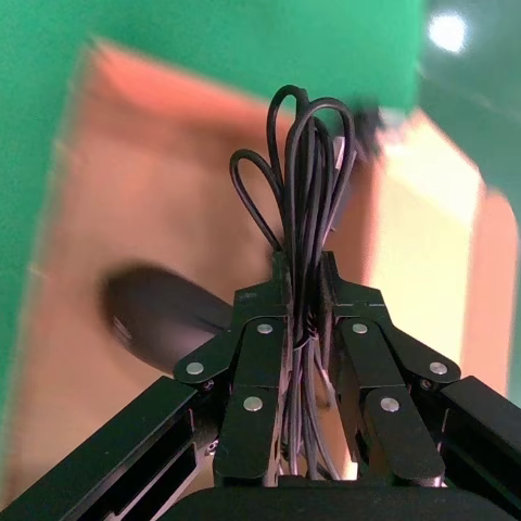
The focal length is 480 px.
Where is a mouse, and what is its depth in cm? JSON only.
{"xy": [166, 315], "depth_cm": 27.6}
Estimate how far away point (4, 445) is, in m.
0.243
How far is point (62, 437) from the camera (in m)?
0.254
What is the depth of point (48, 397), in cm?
25.3
